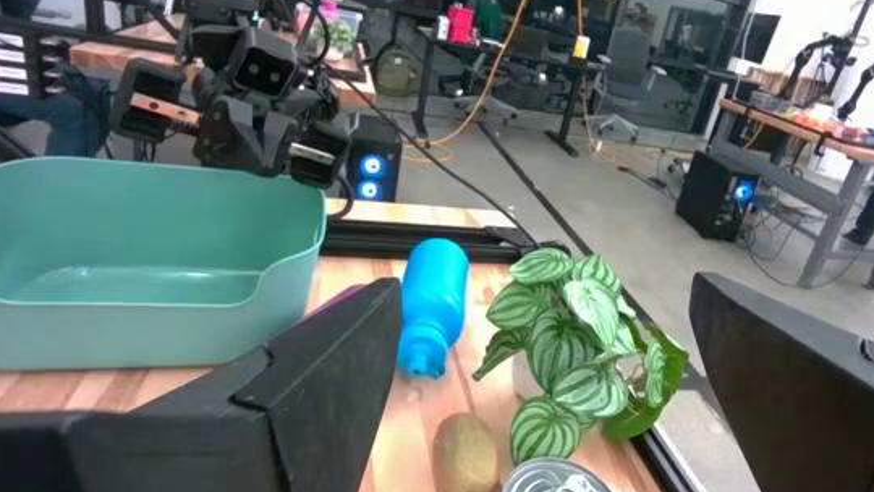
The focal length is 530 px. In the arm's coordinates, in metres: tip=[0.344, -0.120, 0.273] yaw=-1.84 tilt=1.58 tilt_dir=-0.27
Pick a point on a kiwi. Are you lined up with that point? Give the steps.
Kiwi: at (463, 445)
Where the gripper would land, going straight down: below the picture
Gap right in the picture ≈ -0.001 m
Gap up in the picture ≈ 0.209 m
Picture right, in the arm's axes = (cos(yaw), sin(yaw)) = (cos(-1.84), sin(-1.84)) = (-0.266, -0.964)
Picture up, in the arm's axes = (-sin(yaw), cos(yaw)) = (0.964, -0.266)
Move = gap right × picture right + gap up × picture up = -0.001 × (-0.266, -0.964) + 0.209 × (0.964, -0.266) = (0.202, -0.055) m
Goal = tip + move = (0.344, -0.120) + (0.202, -0.055) = (0.546, -0.175) m
Length of the move = √(0.202² + (-0.055)²) = 0.209 m
Lined up (within 0.02 m)? 0.209 ≥ 0.02, so no
